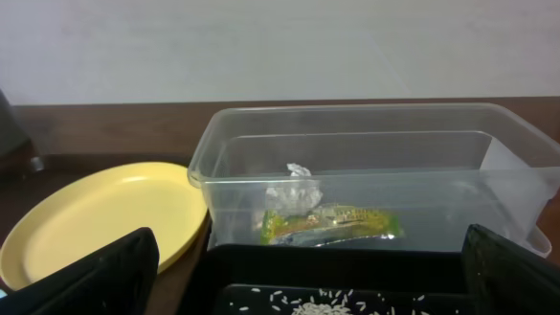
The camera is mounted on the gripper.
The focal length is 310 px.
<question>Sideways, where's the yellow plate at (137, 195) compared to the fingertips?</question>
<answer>0.200 m left.</answer>
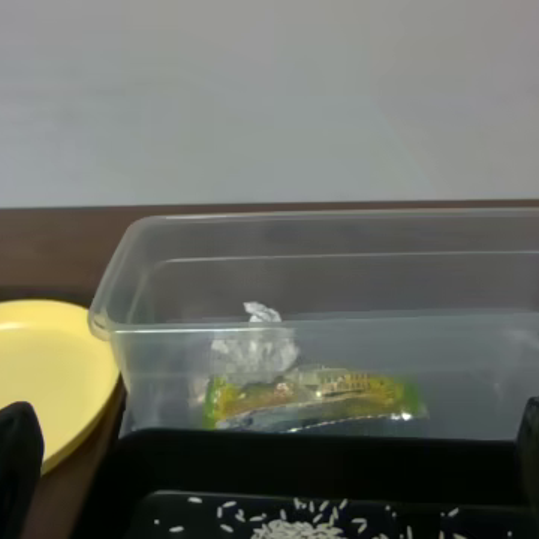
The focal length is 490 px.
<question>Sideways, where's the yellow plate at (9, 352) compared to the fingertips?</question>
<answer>0.200 m left.</answer>
